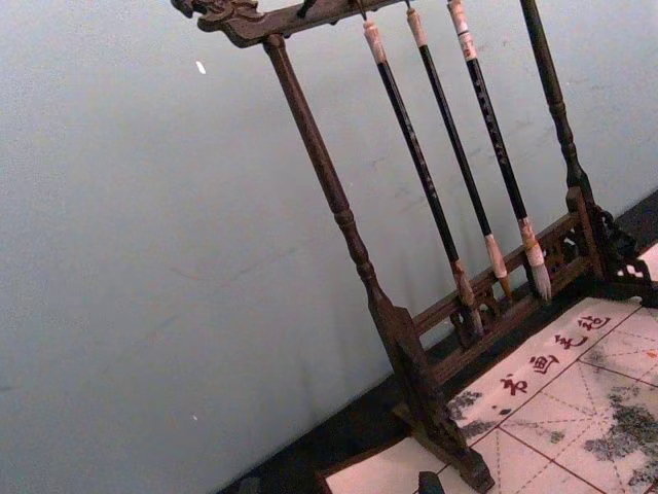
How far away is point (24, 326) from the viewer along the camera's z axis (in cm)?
30.7

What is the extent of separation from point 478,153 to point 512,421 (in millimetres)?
266

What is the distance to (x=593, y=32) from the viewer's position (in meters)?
0.467

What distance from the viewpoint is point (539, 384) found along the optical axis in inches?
11.69

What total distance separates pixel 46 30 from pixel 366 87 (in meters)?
0.254

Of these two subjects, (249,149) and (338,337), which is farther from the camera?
(338,337)

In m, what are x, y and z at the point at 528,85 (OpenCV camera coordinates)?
(0.218, -0.170, 0.443)

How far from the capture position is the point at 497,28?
420 millimetres

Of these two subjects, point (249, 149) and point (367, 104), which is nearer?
point (249, 149)

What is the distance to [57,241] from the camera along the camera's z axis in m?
0.308

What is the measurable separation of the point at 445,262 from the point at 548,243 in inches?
5.08

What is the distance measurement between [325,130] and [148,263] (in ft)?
0.628

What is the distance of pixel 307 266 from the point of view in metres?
0.375

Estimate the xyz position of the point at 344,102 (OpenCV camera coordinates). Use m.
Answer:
(0.013, -0.127, 0.372)

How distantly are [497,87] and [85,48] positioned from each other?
0.383 meters

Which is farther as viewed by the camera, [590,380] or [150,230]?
[150,230]

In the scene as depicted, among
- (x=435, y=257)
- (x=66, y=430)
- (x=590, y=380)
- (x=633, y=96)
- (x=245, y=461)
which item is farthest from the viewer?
(x=633, y=96)

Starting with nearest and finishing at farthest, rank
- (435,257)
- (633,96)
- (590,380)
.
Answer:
1. (590,380)
2. (435,257)
3. (633,96)

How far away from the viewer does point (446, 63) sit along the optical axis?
15.91 inches

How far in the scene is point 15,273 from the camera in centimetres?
30.2

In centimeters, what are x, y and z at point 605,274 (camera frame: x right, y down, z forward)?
(23.9, 2.9, 34.9)

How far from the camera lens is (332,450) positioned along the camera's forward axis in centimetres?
33.4

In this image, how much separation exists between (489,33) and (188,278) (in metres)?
0.385
